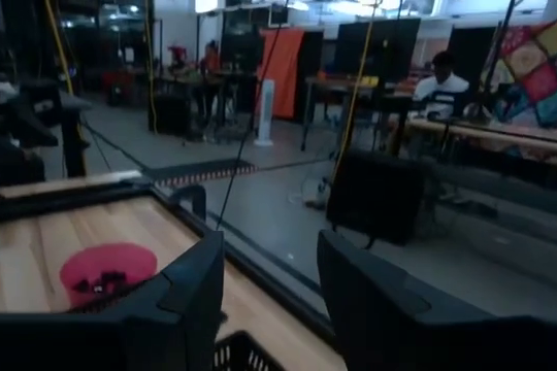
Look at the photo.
Query: Where does the black tray at <239, 355> sit laterally compared with the fingertips? Use a full sentence.
Result: The off-center distance of the black tray at <239, 355> from the gripper centerline is 0.9 centimetres to the left.
Query: Determine, in the wrist camera frame, whether the TCP must shift up or down to point straight at the black tray at <239, 355>. Use a full sentence.
Result: Seen from the hand camera, aiming at the black tray at <239, 355> calls for a shift down.
Query: Robot, how far forward along the gripper's pointing direction is the black tray at <239, 355> from your fingertips? Use a full sentence.
Result: Depth-wise, along the approach, the black tray at <239, 355> lies in front of the fingers by 15.6 centimetres.
